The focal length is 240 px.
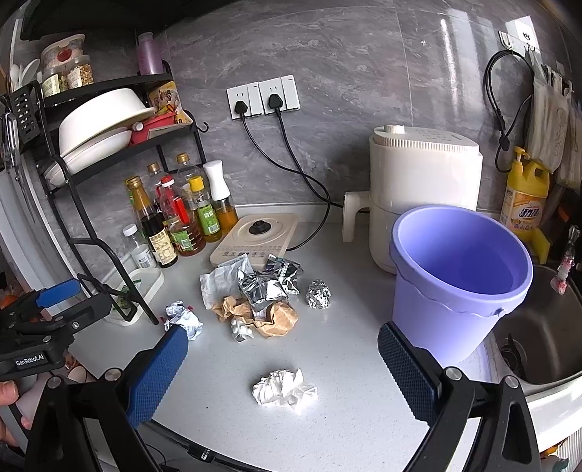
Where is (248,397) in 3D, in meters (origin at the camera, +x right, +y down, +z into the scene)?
(-0.056, 0.219, 0.271)

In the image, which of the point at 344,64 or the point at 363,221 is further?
the point at 363,221

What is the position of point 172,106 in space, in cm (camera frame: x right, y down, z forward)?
(-32.0, -36.5, 53.6)

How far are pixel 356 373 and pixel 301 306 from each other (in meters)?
0.16

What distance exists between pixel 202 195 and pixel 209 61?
1.224 ft

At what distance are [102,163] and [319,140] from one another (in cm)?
47.1

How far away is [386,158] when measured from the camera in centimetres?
33.4

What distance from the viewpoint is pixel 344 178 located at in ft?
1.92

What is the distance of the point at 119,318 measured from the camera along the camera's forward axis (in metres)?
0.41

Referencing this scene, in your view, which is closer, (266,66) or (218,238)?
(266,66)

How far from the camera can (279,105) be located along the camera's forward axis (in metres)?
0.50

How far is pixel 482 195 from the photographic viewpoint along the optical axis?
482mm

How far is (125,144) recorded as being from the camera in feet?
1.20

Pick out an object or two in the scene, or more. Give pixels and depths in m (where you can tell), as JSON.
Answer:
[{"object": "crumpled white tissue", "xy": [284, 390], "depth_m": 0.262}, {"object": "empty purple bucket", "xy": [458, 276], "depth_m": 0.328}, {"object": "printed paper wad", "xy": [182, 320]}, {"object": "sink", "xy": [545, 335]}, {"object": "foil ball", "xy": [318, 295], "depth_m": 0.377}]

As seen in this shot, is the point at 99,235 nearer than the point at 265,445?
No

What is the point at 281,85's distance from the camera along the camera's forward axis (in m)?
0.49

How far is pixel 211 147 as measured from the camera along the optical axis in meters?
0.62

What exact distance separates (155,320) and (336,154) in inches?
21.64
